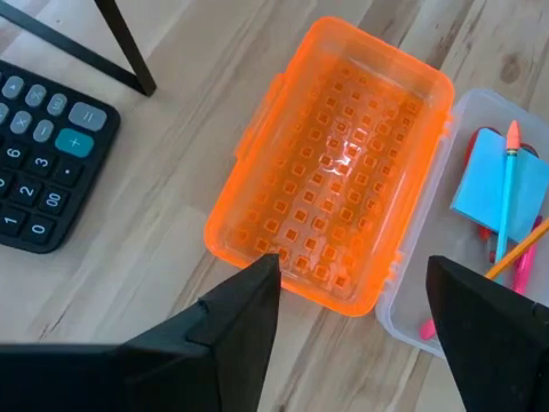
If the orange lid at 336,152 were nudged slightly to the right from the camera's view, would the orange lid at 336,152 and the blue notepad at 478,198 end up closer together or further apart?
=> closer together
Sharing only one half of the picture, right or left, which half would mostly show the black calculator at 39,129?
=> left
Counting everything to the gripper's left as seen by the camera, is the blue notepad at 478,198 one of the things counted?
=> no
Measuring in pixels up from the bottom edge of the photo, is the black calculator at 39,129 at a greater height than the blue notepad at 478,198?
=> yes
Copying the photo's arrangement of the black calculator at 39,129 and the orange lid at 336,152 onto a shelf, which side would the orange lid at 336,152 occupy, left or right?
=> right
